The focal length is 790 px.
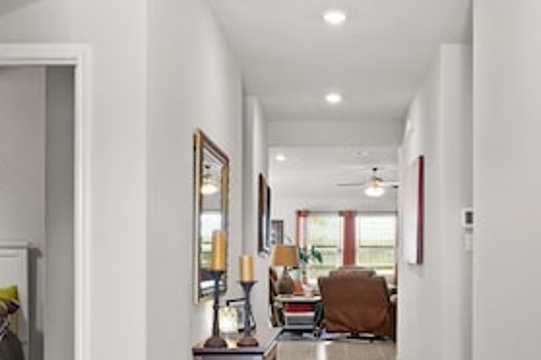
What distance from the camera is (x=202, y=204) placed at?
167 inches

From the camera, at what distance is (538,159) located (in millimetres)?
2686

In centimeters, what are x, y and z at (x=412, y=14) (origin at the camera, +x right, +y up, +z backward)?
(85, 98, -473)

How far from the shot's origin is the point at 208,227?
4418 mm

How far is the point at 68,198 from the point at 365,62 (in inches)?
107

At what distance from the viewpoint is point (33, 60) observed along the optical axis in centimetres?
313

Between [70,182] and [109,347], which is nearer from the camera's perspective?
[109,347]

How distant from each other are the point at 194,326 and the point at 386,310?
6707 millimetres

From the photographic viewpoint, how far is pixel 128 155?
3.02 metres

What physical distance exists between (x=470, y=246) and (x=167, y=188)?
2.43 metres

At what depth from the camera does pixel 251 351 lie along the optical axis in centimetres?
390

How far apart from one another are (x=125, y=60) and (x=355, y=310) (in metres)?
8.00

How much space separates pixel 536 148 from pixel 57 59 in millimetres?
1807

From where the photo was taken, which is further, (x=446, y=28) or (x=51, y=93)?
(x=446, y=28)

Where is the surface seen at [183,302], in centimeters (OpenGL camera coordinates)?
(-41, -59, -377)

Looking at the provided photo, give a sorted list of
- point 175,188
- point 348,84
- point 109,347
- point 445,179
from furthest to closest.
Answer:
point 348,84 > point 445,179 > point 175,188 > point 109,347

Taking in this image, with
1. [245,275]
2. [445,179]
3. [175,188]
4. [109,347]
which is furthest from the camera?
[445,179]

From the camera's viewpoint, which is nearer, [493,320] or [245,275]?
[493,320]

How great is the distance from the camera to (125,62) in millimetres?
3057

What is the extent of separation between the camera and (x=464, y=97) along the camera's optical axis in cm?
527

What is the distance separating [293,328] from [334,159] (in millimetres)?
2520

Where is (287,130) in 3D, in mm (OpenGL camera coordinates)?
(206, 547, -8966)

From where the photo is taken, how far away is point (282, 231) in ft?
58.1
